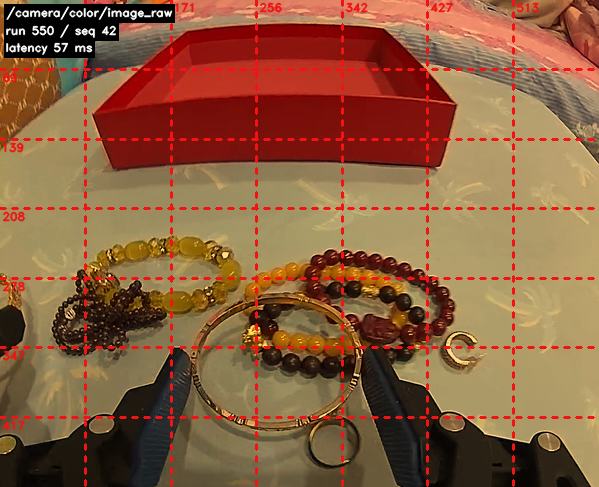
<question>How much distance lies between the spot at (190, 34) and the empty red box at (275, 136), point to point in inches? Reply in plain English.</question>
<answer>I get 9.4 inches.</answer>
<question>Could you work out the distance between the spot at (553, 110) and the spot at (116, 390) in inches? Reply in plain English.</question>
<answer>approx 24.6 inches</answer>
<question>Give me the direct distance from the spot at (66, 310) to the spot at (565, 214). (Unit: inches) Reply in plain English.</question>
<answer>It's about 12.8 inches.</answer>
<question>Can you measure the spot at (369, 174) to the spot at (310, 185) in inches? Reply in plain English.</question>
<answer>I'd say 1.6 inches.</answer>
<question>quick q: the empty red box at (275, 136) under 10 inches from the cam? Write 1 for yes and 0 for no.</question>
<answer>1</answer>
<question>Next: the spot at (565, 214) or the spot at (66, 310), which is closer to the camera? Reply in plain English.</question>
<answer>The spot at (66, 310) is in front.</answer>
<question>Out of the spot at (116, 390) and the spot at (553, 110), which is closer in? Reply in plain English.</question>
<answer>It looks like the spot at (116, 390) is nearer.</answer>
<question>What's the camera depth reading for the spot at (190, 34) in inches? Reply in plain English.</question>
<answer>13.4 inches or so.</answer>
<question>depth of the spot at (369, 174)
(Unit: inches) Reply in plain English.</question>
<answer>Maybe 8.8 inches.</answer>
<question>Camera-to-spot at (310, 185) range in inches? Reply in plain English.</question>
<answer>Roughly 8.5 inches.</answer>
